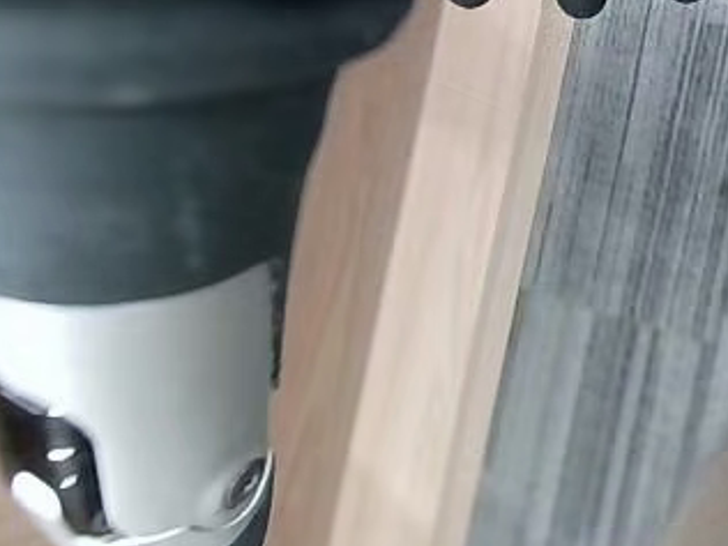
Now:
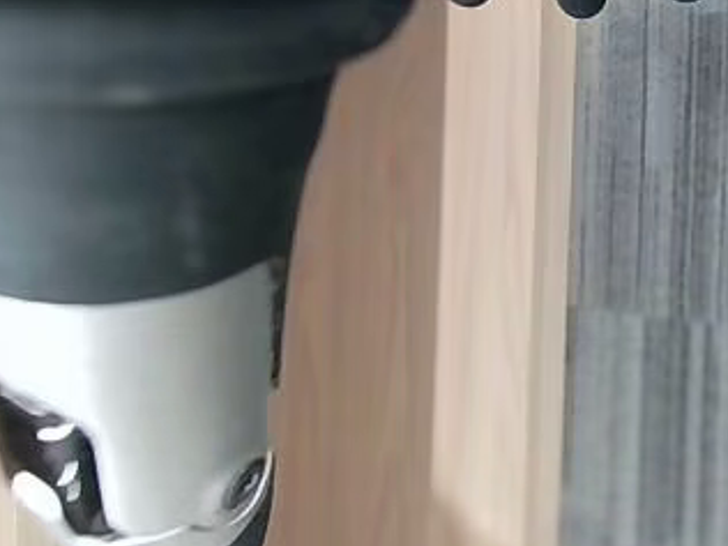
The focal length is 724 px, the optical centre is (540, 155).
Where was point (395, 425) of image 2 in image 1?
[325, 381]
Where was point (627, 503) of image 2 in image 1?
[545, 492]
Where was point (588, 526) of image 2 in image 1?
[502, 510]
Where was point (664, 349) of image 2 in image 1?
[608, 346]
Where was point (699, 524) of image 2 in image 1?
[613, 523]
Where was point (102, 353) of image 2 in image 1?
on the gripper
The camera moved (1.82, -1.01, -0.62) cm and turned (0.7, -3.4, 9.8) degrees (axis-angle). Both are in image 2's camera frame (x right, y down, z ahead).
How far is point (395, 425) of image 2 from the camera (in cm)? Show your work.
In image 1: (325, 381)
Lens distortion: small
Corrected for the turn = (325, 381) rotated by (-0.7, 3.4, -9.8) degrees = (412, 417)
Parallax in x = 412 − 395 = 17 px
Pixels from centre = 412 − 540 = -128 px
Depth = (focal length × move right − pixels from centre × move ahead) ÷ parallax = (724 × 1.82 − (-128) × (-0.62)) ÷ 17 = (1317.68 − 79.36) ÷ 17 = 1238.32 ÷ 17 = 72.8 cm
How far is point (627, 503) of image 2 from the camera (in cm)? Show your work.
In image 1: (545, 492)
Lens distortion: small
Corrected for the turn = (545, 492) rotated by (-0.7, 3.4, -9.8) degrees = (647, 495)
Parallax in x = 647 − 627 = 20 px
Pixels from centre = 647 − 540 = 107 px
Depth = (focal length × move right − pixels from centre × move ahead) ÷ parallax = (724 × 1.82 − 107 × (-0.62)) ÷ 20 = (1317.68 − (-66.34)) ÷ 20 = 1384.02 ÷ 20 = 69.2 cm
